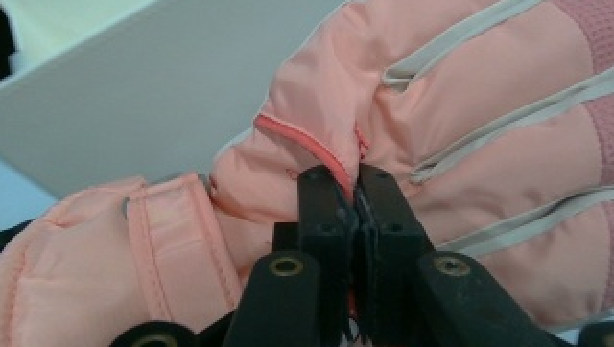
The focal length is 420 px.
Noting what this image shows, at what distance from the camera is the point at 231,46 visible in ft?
0.590

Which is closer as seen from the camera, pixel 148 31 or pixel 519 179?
pixel 519 179

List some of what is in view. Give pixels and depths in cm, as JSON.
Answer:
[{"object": "pink ski glove", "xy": [438, 108], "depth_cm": 10.1}]

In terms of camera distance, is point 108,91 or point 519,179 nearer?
point 519,179

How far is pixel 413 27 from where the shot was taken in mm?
102

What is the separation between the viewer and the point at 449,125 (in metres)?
0.102

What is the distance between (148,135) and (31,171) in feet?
0.164

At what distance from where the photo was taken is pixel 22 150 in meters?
0.167

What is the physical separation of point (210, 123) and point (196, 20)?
0.056m

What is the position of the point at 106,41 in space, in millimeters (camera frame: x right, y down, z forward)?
(-74, -49, 153)

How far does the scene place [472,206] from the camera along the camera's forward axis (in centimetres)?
10.2

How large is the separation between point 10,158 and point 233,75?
97 mm

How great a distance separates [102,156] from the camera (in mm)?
188

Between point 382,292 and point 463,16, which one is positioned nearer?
point 382,292

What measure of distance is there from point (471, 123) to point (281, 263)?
0.197ft

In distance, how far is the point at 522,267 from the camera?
0.097 meters

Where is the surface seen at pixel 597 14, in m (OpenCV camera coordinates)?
(0.066, -0.036, 0.094)

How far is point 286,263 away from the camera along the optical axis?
7.1cm
